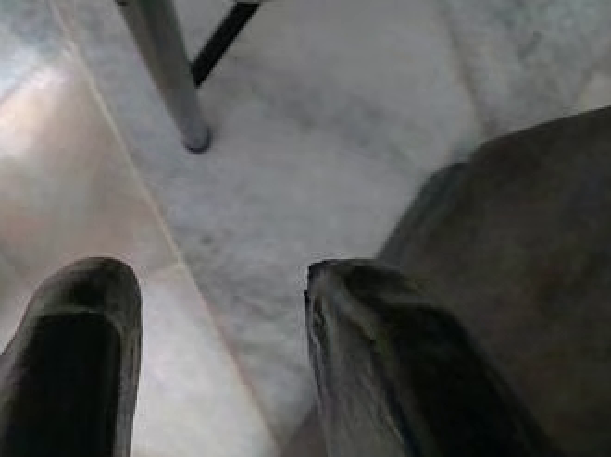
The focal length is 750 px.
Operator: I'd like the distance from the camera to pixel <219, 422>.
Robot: roughly 67.5 cm
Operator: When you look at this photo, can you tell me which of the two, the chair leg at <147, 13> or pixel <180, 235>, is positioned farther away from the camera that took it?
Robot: pixel <180, 235>
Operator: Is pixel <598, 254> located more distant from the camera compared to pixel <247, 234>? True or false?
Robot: false
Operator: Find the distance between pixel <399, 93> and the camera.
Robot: roughly 68.4 cm
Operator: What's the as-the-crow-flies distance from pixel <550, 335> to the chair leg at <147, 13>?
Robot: roughly 25.0 cm
